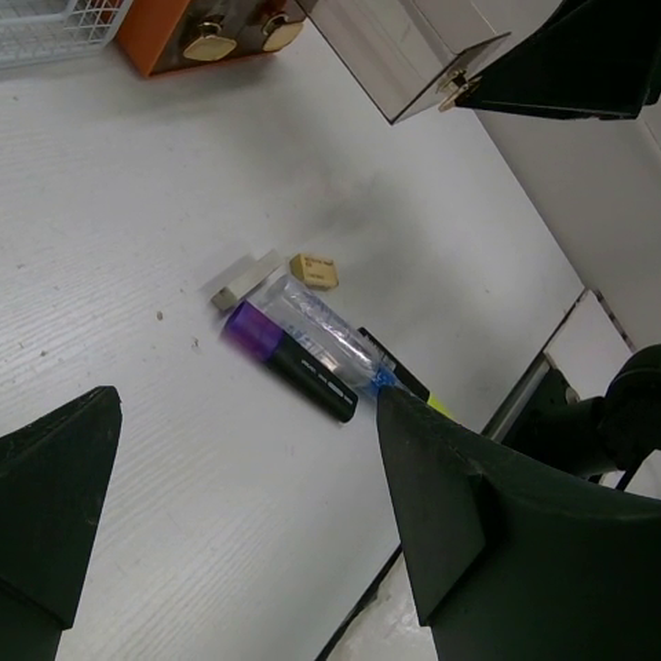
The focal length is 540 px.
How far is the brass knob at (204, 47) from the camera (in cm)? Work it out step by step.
True size ≈ 2.5 cm
Edges: (193, 59), (219, 33)
Size in the image = √((219 − 193)² + (59 − 33)²) = 37 px
Distance = focal length × true size / size in the image = 540 × 2.5 / 37 = 36.5 cm
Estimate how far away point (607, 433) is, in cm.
40.7
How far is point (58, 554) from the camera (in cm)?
10.6
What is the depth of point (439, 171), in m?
0.576
